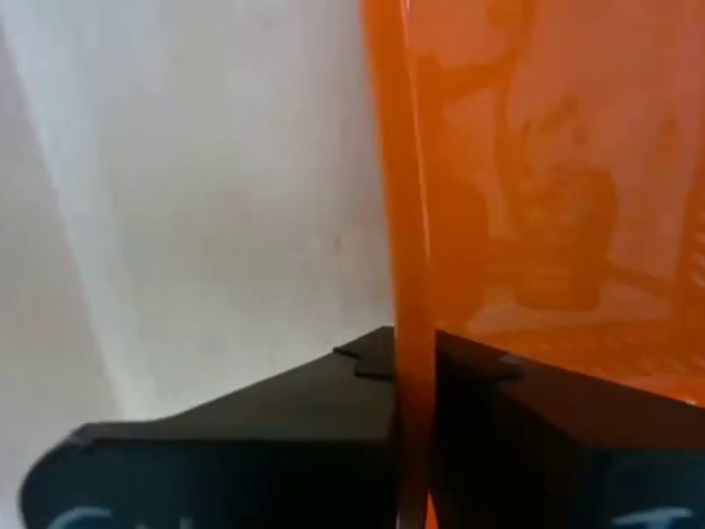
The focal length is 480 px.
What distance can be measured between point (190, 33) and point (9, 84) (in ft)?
0.156

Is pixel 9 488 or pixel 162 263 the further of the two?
pixel 9 488

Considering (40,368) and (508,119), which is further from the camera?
(40,368)

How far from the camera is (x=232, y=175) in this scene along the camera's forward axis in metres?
0.114

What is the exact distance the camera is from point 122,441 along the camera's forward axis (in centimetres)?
3.4

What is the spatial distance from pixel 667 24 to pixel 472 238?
0.059 meters

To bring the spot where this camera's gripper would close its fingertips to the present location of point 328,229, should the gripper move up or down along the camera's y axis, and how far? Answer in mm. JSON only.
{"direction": "up", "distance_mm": 28}

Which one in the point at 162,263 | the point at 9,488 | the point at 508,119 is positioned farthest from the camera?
the point at 9,488

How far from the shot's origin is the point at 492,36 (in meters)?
0.098

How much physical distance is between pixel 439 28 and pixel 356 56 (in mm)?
18

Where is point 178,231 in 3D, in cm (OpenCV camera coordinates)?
(-4.3, -0.8, 12.0)

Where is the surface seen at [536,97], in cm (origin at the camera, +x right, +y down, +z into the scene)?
(3.9, -3.6, 10.1)

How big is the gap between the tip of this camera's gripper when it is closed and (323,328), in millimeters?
23

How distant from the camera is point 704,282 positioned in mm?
110

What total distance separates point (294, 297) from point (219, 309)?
2.1 centimetres

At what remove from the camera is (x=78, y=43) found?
110 mm

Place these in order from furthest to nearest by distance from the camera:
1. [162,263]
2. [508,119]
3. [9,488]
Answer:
[9,488], [162,263], [508,119]

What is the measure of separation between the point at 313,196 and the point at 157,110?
0.042 m

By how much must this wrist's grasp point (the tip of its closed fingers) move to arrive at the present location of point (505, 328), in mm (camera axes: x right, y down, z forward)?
(25, -4, 5)

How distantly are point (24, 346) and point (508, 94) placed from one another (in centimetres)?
14.4

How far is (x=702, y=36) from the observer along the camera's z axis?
0.315 ft

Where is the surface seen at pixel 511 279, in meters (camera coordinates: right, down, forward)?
(0.038, 0.004, 0.111)

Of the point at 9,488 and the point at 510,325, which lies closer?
the point at 510,325

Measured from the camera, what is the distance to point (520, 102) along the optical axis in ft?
0.331

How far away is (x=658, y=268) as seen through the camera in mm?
110

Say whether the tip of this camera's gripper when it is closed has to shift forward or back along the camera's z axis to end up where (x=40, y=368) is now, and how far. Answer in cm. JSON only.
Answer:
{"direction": "forward", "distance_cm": 2.7}

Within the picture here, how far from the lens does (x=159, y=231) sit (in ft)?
0.395
